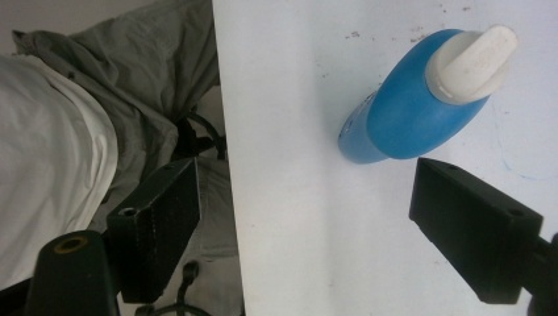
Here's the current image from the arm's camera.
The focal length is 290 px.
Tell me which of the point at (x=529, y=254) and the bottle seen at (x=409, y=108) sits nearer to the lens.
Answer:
the point at (x=529, y=254)
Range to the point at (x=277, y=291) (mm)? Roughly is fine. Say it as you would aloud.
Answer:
three hundred twenty-one millimetres
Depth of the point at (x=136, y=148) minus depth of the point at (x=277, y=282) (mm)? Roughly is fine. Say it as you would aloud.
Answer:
one hundred thirty-one millimetres
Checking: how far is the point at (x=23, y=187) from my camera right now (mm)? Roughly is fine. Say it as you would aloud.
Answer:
three hundred twenty-two millimetres
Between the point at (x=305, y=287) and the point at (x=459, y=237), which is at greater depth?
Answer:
the point at (x=305, y=287)
